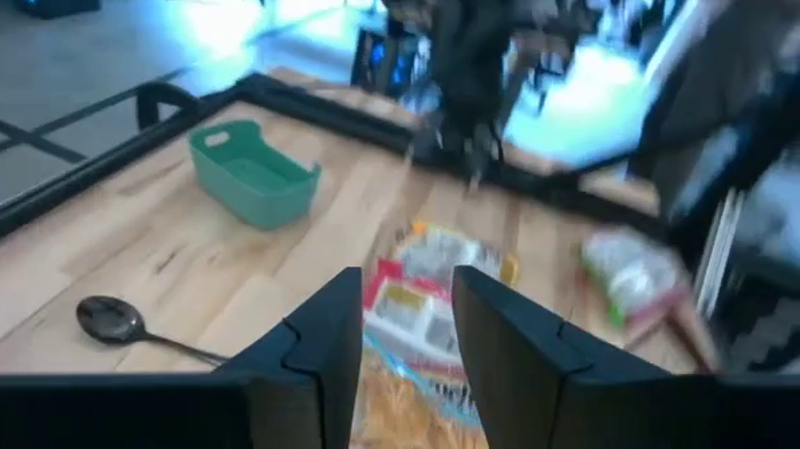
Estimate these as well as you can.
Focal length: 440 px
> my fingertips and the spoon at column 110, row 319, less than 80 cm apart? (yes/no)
yes
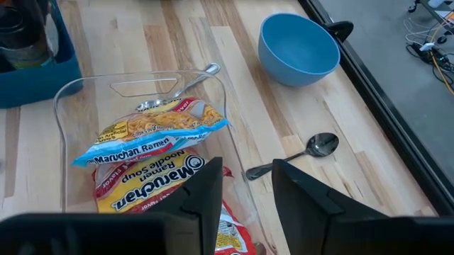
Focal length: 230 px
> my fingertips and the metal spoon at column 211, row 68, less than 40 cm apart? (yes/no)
yes
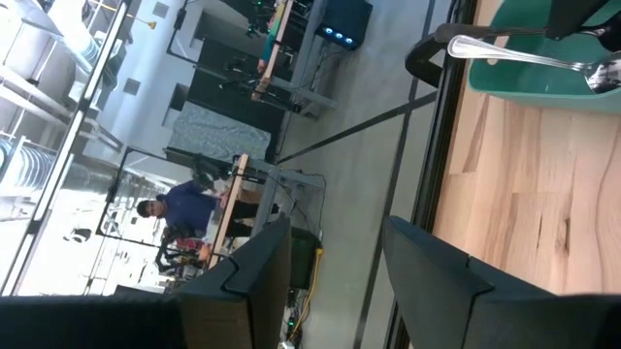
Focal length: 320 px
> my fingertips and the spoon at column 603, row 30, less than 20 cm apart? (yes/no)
no
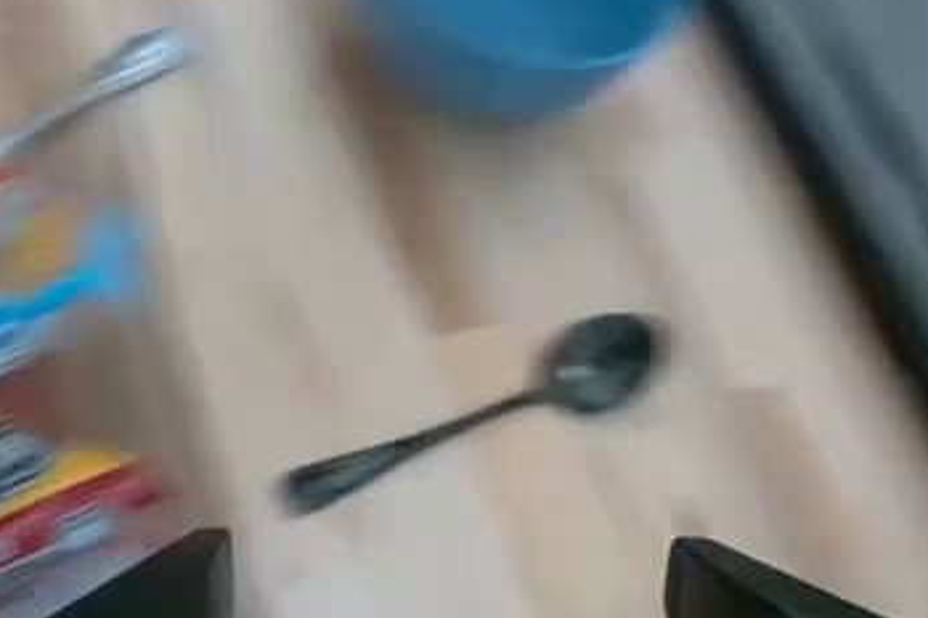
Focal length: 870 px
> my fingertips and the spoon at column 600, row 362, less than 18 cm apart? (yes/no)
no
